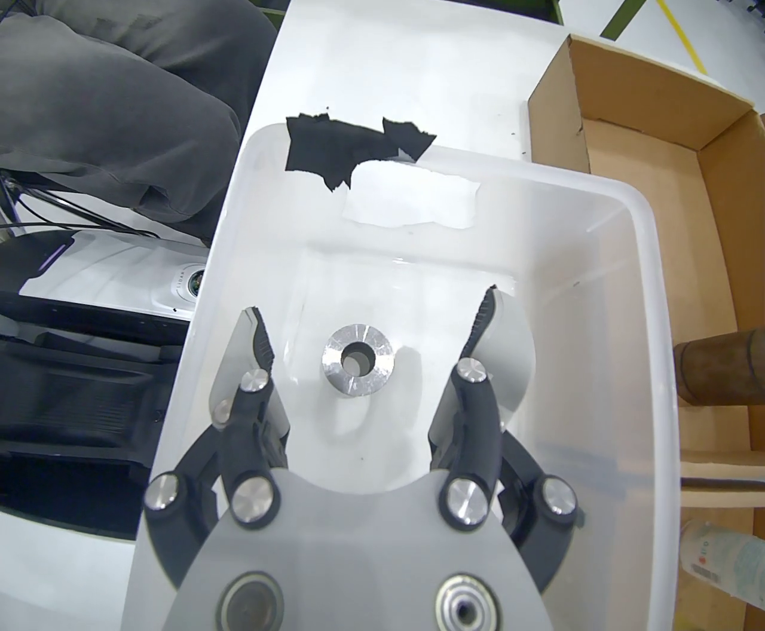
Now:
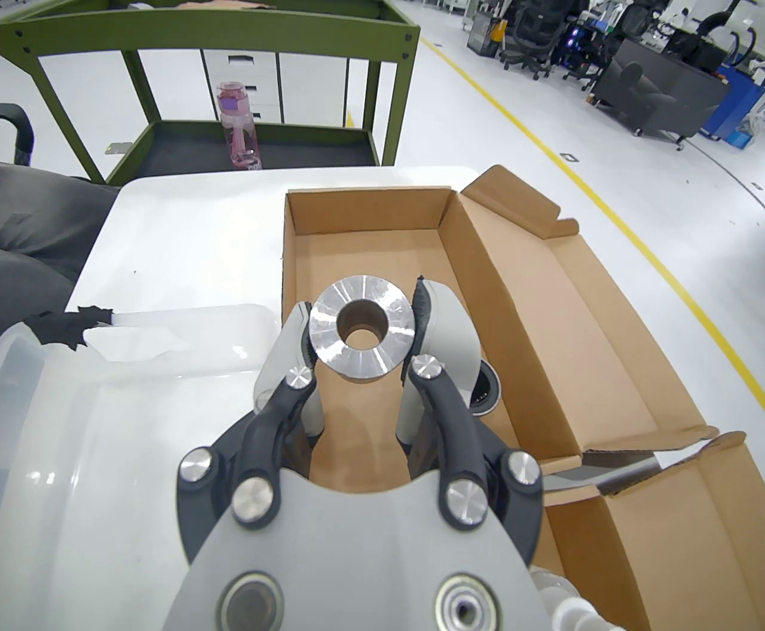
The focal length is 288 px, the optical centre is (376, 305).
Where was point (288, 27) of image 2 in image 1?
out of view
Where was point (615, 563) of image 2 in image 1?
out of view
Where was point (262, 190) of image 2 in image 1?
[478, 33]
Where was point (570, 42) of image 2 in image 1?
out of view
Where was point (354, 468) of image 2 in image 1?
hidden
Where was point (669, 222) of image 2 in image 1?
out of view
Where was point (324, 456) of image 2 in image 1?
hidden
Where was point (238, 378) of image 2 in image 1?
[472, 279]
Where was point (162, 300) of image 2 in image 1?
hidden
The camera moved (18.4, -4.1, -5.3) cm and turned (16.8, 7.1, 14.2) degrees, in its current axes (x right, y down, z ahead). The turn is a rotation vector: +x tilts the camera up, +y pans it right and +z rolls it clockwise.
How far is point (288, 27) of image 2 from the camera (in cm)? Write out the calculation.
In image 1: out of view, so can't triangulate
Estimated depth ~ 42.0 cm
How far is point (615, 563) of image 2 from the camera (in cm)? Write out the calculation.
In image 1: out of view, so can't triangulate
Estimated depth ~ 17.4 cm
